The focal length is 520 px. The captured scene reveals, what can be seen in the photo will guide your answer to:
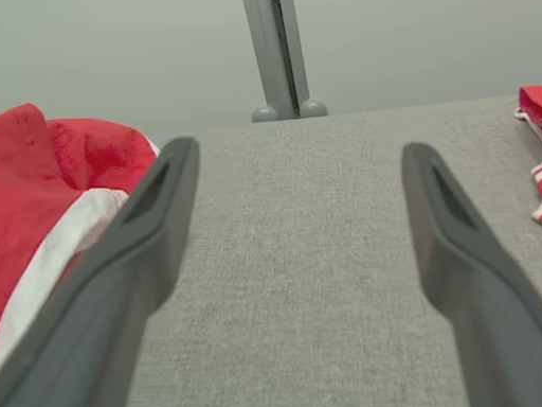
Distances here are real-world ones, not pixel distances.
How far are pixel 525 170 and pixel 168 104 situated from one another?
57.1 cm

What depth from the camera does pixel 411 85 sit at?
698mm

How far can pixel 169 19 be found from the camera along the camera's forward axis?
0.692 m

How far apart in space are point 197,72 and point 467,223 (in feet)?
2.259

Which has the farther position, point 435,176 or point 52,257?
point 52,257

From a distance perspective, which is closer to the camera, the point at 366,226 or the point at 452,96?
the point at 366,226

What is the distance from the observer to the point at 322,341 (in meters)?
0.241

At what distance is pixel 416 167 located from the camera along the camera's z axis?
98mm

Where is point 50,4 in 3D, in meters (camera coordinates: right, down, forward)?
(-0.308, -0.277, 0.706)

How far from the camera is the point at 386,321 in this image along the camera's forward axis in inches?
9.52

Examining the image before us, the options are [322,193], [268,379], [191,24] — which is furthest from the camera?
[191,24]

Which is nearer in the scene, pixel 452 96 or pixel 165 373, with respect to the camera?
pixel 165 373

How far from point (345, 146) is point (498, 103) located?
13.5 centimetres

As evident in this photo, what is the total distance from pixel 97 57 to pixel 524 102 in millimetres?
605

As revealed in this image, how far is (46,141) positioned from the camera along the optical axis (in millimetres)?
310

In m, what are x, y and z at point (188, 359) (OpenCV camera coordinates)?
(-0.036, 0.069, 0.248)

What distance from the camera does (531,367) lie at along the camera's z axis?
0.067 metres

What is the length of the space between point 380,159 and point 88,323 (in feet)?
0.994

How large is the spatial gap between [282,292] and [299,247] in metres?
0.032

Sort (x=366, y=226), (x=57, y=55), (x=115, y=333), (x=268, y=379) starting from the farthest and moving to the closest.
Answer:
(x=57, y=55), (x=366, y=226), (x=268, y=379), (x=115, y=333)

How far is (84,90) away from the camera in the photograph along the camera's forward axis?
781 millimetres

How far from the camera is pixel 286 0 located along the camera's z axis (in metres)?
0.656

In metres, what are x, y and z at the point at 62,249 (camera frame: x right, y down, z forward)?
(-0.094, 0.020, 0.247)
